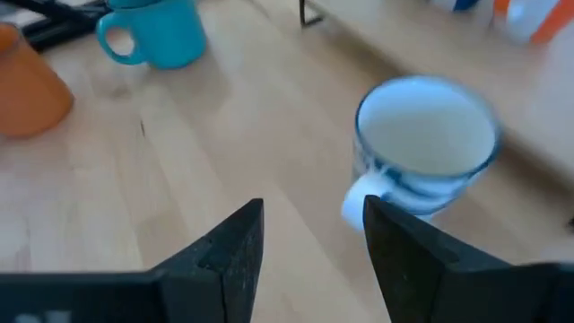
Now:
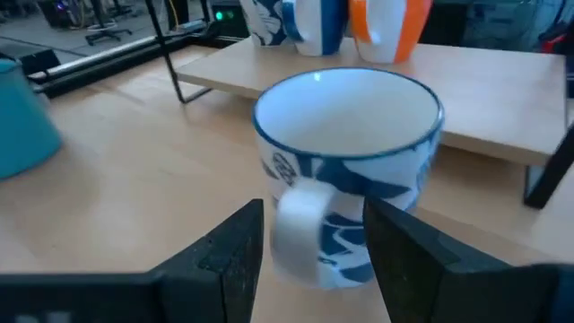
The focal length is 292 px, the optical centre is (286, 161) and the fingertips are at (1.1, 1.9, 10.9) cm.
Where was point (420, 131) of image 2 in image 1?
[469, 167]
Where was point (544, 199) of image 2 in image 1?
out of view
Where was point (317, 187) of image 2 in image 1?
[381, 180]
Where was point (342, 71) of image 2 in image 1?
[434, 84]
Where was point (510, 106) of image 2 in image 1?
out of view
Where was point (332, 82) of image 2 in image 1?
[424, 92]
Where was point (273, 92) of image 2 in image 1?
[379, 92]
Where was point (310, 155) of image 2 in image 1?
[382, 163]
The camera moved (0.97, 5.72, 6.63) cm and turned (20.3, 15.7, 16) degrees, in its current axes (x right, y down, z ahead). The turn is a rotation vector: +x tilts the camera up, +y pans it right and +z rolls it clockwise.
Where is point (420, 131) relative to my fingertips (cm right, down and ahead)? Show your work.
Same point in image 1: (469, 167)
Lens distortion: small
Without the rotation = (469, 167) rotated by (-20.3, -15.7, -16) degrees = (386, 230)
Parallax in y = 230 - 131 = 99 px
Pixels from centre = 230 - 161 = 69 px
Depth = (focal length * move down - pixels from centre * move ahead) / parallax = (292 * 5.72 - 69 * 6.63) / 99 = (1670.24 - 457.47) / 99 = 1212.77 / 99 = 12.3 cm
Right of the camera = (x - centre x) * depth / focal length = (420 - 286) * 12.3 / 292 = 5.6 cm
Down from the camera = (y - centre y) * depth / focal length = (131 - 161) * 12.3 / 292 = -1.3 cm
Offset = (right, down, depth) - fingertips = (5.6, -1.3, 12.3) - (1.1, 1.9, 10.9) = (4.5, -3.2, 1.4) cm
Would the fingertips close on that exact spot? no
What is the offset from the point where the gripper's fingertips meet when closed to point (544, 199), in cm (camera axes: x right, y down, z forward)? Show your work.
Same point in image 1: out of view, so can't triangulate
Depth by eye ~ 20.3 cm
Right of the camera ~ 18.2 cm
Down from the camera ~ 2.7 cm
Offset = (right, down, depth) - fingertips = (18.2, 2.7, 20.3) - (1.1, 1.9, 10.9) = (17.1, 0.8, 9.4) cm
Would the fingertips close on that exact spot? no
